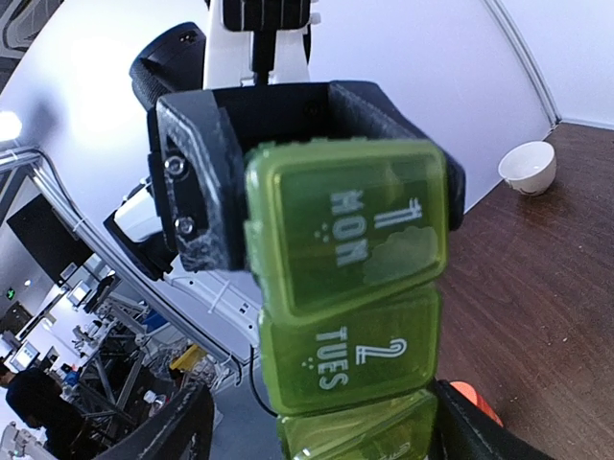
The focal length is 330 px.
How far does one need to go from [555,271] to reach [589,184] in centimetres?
19.4

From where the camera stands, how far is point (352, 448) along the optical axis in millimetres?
65

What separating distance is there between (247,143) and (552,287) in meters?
0.447

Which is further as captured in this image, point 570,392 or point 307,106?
point 570,392

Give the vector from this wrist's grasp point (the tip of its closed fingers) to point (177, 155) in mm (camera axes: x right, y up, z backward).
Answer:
(-47, 79, -10)

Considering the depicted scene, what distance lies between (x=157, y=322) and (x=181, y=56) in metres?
0.918

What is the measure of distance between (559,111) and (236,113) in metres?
0.830

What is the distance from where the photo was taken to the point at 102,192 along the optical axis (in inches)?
23.15

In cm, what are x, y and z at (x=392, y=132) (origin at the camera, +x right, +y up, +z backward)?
(2.3, 2.7, -8.7)

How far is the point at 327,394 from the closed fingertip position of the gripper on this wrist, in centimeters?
3.5

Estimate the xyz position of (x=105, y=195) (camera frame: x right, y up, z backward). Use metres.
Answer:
(-0.437, 0.067, -0.592)

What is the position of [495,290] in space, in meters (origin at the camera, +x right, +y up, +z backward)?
(0.282, -0.097, -0.439)

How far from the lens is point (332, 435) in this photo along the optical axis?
2.58 inches

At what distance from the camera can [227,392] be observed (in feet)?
2.338

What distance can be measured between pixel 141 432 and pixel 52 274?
2.698 feet

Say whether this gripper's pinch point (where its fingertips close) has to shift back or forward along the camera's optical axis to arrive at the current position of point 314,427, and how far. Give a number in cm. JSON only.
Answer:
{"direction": "back", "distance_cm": 2.7}

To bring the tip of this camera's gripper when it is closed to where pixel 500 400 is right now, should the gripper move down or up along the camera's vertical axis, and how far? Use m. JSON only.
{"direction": "down", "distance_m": 0.153}

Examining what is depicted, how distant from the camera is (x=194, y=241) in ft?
0.361

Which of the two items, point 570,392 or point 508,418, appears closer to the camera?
point 570,392

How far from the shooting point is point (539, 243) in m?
0.432

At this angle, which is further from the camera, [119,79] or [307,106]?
[119,79]

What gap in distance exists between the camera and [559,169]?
1.635ft

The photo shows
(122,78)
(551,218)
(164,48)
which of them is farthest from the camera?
(122,78)

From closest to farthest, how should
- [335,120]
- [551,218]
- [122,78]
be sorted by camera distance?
[335,120], [551,218], [122,78]

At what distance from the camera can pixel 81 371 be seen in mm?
2601

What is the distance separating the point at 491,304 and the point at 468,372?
113mm

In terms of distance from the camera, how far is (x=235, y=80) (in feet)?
0.425
